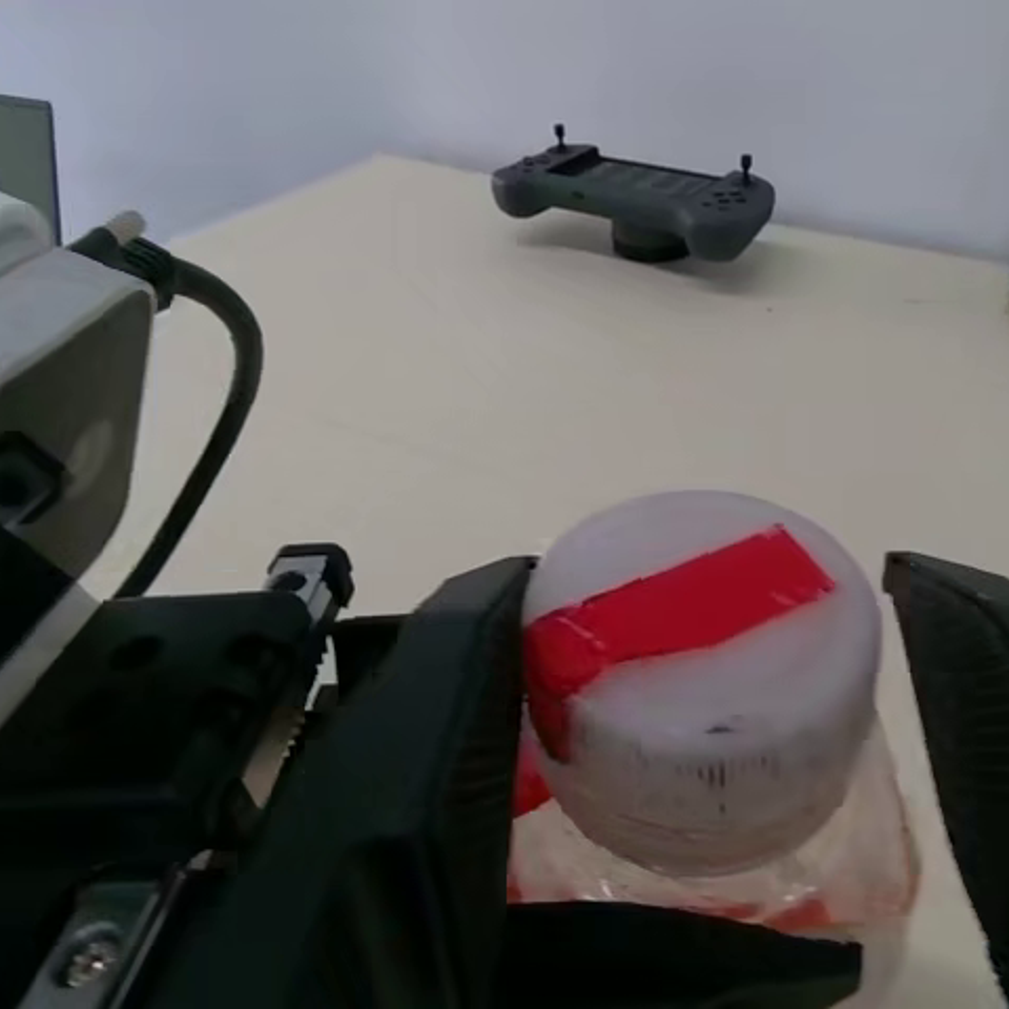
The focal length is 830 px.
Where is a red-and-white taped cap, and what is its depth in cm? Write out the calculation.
Pixel: (705, 625)
Edges: (702, 492), (702, 873)
Apparent span = 873 − 492 = 381 px
Physical span ≈ 4.3 cm
Depth = focal length × physical span / apparent span = 830 × 4.3 / 381 = 9.4 cm
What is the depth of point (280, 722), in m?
0.112
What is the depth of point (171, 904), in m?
0.090
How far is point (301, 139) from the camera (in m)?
0.850
